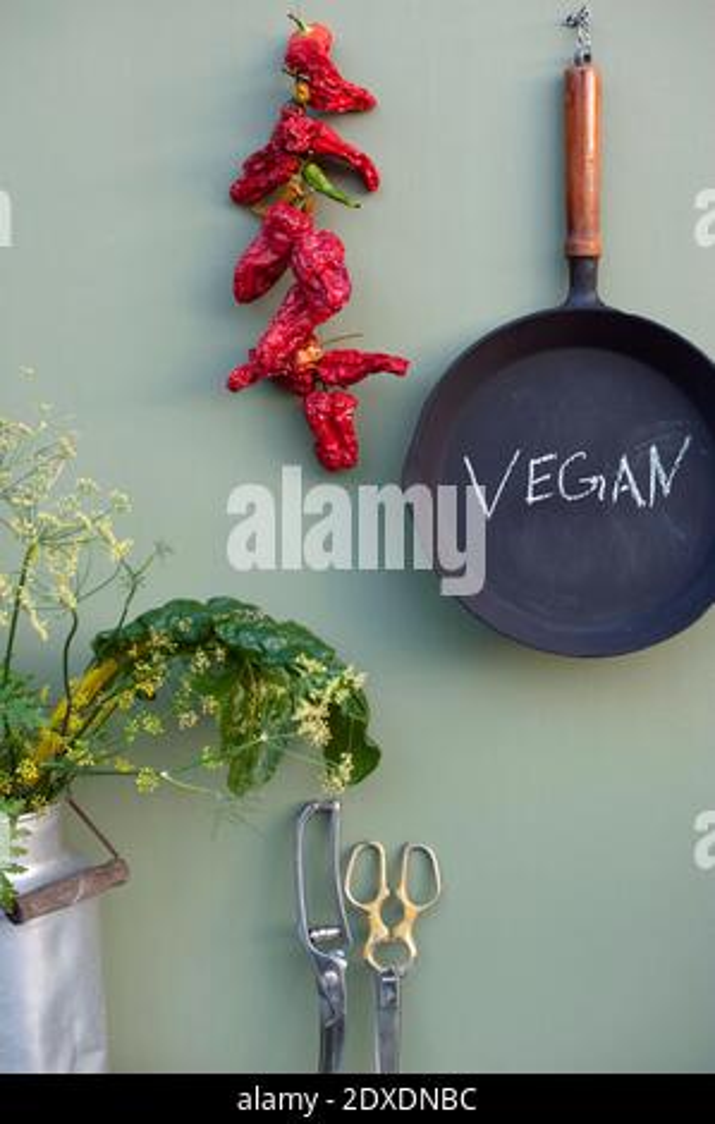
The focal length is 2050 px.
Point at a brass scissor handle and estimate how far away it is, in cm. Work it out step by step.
Pixel: (383, 895)
Edge pixels: (381, 969), (405, 845)
Size in the image = √((405 - 381)² + (969 - 845)²) = 126 px
Physical size ≈ 9.9 cm
Distance = focal length × physical size / size in the image = 2050 × 9.9 / 126 = 161.1 cm
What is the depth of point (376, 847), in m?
1.624
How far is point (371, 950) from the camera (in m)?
1.598
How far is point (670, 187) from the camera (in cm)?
161.8
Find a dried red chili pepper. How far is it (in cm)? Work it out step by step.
Pixel: (335, 367)
Edge pixels: (280, 376), (407, 362)
Size in the image = √((407 - 280)² + (376 - 362)²) = 128 px
Physical size ≈ 9.8 cm
Distance = focal length × physical size / size in the image = 2050 × 9.8 / 128 = 157.0 cm
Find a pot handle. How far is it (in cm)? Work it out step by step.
Pixel: (582, 161)
Edge pixels: (582, 63), (584, 257)
Size in the image = √((584 - 582)² + (257 - 63)²) = 194 px
Physical size ≈ 14.9 cm
Distance = focal length × physical size / size in the image = 2050 × 14.9 / 194 = 157.4 cm
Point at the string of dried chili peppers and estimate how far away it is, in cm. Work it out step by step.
Pixel: (304, 252)
Edge pixels: (295, 17), (328, 467)
Size in the image = √((328 - 295)² + (467 - 17)²) = 451 px
Physical size ≈ 34.6 cm
Distance = focal length × physical size / size in the image = 2050 × 34.6 / 451 = 157.3 cm
